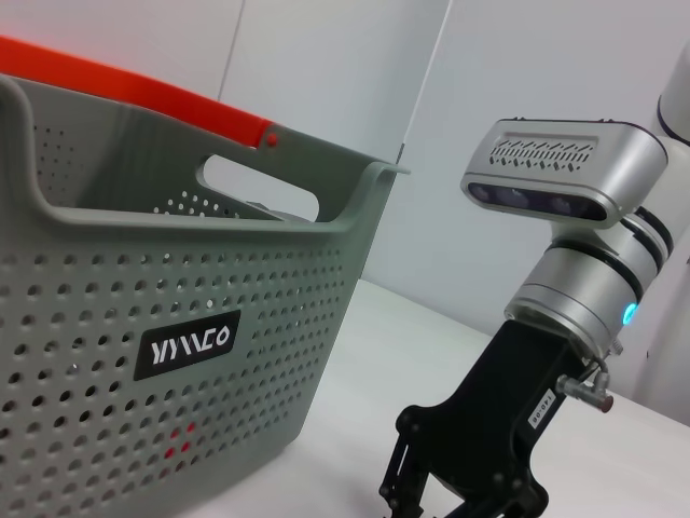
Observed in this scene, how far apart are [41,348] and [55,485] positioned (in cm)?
6.0

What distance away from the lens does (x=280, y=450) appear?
1.325 ft

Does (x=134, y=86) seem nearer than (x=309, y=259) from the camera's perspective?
No

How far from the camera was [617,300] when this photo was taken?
0.324 meters

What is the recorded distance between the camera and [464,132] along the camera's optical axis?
909mm

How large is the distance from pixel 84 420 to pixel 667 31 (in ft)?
2.683

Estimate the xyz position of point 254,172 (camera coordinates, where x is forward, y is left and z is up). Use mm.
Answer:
(770, 98, 107)

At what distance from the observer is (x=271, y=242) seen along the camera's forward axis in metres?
0.298

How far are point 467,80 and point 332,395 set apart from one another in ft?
1.793

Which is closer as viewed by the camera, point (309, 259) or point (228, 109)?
point (309, 259)

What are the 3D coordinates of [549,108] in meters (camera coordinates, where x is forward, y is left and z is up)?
(0.863, -0.274, 0.202)

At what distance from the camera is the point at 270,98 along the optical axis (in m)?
0.671

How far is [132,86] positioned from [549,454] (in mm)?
451

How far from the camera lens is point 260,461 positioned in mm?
383

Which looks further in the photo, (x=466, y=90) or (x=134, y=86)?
(x=466, y=90)

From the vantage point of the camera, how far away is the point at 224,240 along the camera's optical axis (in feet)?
0.883

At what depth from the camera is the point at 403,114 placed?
36.27 inches

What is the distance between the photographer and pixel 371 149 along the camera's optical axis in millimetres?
880

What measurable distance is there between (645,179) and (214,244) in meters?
0.186

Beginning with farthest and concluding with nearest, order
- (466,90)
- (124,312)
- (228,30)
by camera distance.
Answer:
(466,90) → (228,30) → (124,312)

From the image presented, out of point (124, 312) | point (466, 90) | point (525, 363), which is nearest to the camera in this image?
point (124, 312)

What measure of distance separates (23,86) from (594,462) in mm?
536

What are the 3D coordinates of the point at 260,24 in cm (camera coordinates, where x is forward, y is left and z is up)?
(62.4, 7.4, 22.6)
